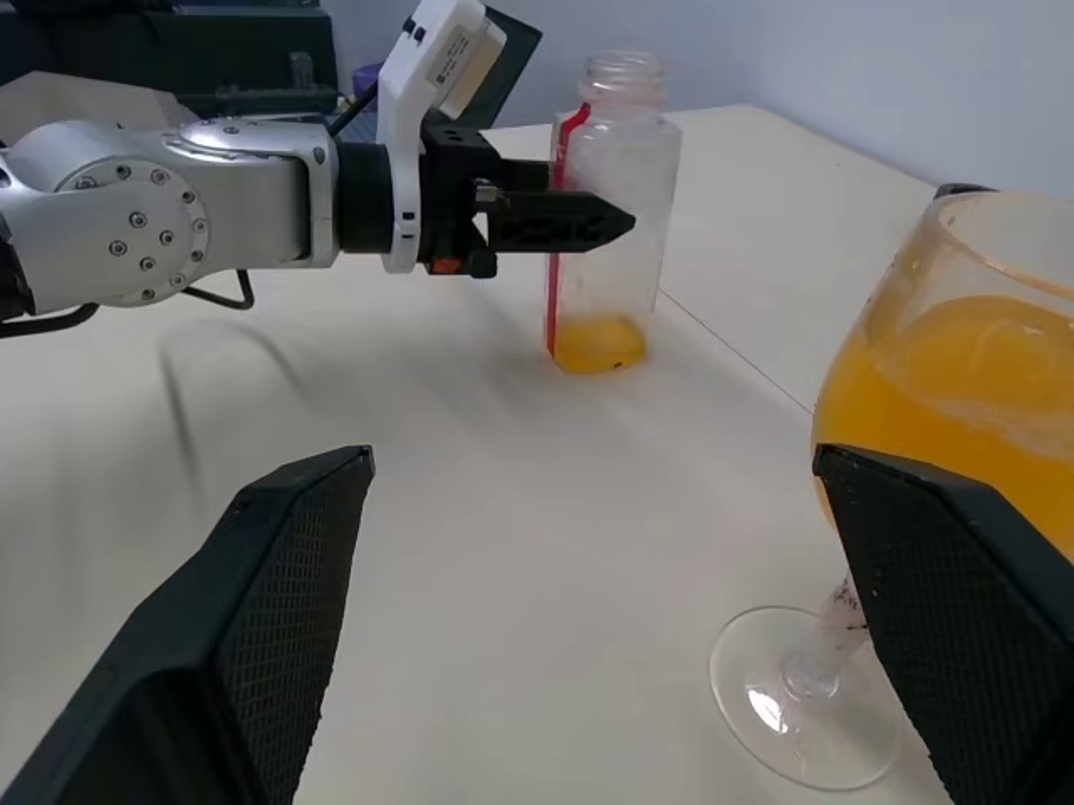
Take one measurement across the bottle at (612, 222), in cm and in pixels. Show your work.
Physical span ≈ 16.3 cm
Endpoints: (607, 369), (620, 52)
Span in the image = √((620 - 607)² + (369 - 52)²) = 317 px
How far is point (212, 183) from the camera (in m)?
0.255
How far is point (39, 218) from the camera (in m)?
0.222
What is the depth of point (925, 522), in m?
0.076
